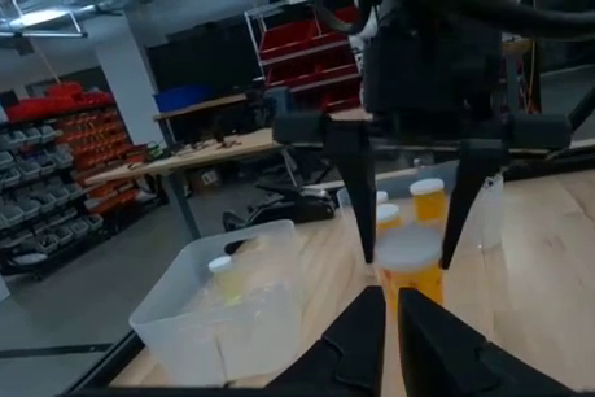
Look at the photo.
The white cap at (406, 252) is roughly 4 cm across.
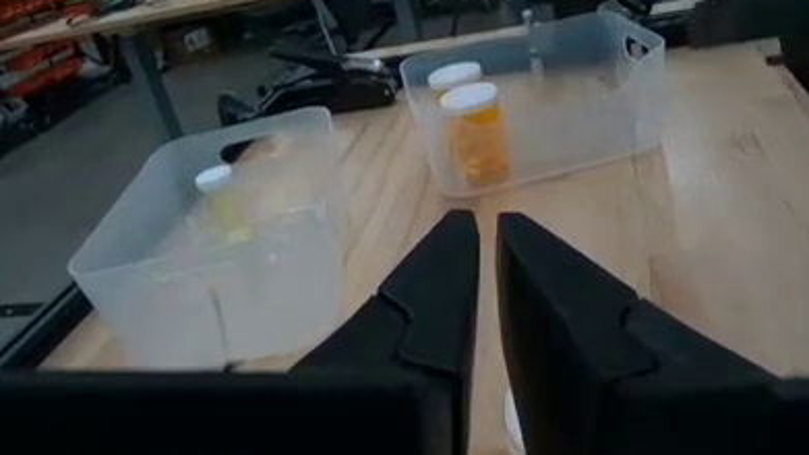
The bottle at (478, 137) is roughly 4 cm across.
